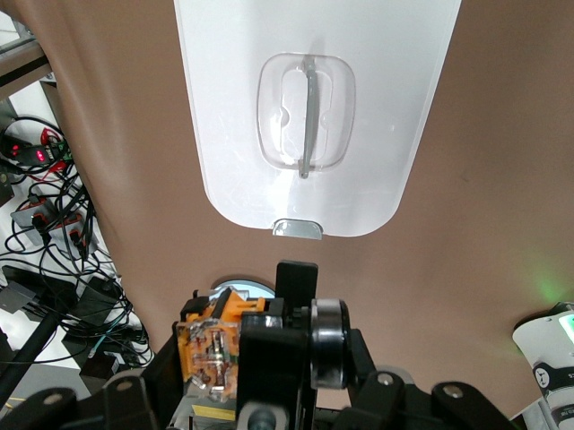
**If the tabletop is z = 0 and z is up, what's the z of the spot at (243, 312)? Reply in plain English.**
It's 0.404 m up.

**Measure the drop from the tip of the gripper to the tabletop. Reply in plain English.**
I'd estimate 0.399 m.

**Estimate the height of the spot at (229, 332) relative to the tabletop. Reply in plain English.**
It's 0.413 m up.

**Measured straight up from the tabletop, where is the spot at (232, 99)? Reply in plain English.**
It's 0.153 m up.

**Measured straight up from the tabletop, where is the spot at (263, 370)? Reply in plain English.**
Its height is 0.422 m.

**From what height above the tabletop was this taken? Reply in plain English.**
It's 0.481 m up.

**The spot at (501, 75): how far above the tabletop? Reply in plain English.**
Its height is 0.000 m.

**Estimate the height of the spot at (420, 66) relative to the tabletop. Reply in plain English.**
It's 0.154 m up.

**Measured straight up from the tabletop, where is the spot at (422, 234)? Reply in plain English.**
Its height is 0.000 m.

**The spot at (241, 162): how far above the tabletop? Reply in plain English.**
Its height is 0.151 m.

